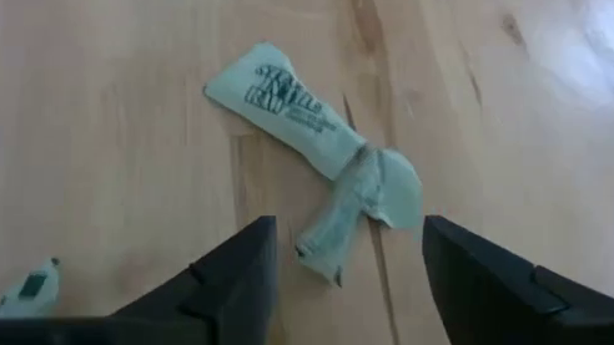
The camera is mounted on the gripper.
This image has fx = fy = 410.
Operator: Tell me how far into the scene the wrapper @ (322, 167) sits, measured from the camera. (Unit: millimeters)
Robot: 131 mm.
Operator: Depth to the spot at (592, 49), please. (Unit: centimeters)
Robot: 17.8 cm.
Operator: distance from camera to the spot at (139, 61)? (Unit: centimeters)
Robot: 15.3 cm.
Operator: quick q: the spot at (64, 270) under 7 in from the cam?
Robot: Yep.
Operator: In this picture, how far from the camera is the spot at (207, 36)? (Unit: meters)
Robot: 0.160 m.
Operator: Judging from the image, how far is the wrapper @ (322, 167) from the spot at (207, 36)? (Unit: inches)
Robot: 2.9 in.
